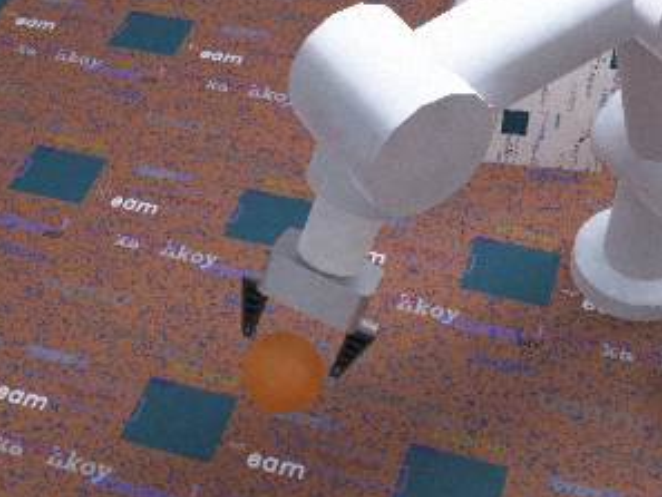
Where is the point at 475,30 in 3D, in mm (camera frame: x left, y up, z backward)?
(-101, 151, -707)

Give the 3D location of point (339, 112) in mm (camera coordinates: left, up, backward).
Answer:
(-6, 94, -705)

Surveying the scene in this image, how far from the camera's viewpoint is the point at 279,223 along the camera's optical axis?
1.157 meters

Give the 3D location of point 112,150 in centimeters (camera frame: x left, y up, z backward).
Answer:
(27.1, 12.0, -125.0)

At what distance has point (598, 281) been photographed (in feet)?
3.396

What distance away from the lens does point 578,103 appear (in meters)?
1.116

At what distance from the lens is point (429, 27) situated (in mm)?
725

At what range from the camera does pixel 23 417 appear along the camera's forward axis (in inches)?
39.36

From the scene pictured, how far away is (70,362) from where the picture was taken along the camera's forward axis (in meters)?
1.042

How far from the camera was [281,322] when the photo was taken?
1.064 m

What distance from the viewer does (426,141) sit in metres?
0.695

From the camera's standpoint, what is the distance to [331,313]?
2.567 feet
